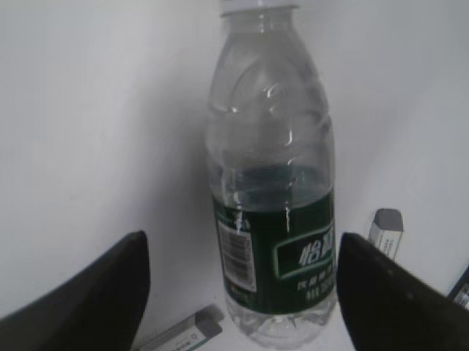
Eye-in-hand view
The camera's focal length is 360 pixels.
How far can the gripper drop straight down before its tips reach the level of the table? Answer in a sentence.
I'd estimate 90 millimetres.

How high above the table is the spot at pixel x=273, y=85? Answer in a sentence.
It's 45 millimetres up.

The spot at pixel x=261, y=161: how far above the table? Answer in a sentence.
Its height is 49 millimetres.

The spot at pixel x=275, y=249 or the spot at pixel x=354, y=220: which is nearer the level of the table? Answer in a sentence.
The spot at pixel x=354, y=220 is lower.

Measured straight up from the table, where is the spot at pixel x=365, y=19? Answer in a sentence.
It's 0 millimetres up.

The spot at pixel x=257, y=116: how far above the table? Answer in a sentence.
It's 45 millimetres up.

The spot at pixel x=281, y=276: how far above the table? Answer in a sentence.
It's 57 millimetres up.

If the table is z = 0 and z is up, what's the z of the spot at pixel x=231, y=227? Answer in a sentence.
It's 47 millimetres up.

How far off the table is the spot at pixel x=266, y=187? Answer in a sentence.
Its height is 51 millimetres.

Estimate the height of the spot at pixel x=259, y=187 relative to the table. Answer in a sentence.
It's 50 millimetres up.

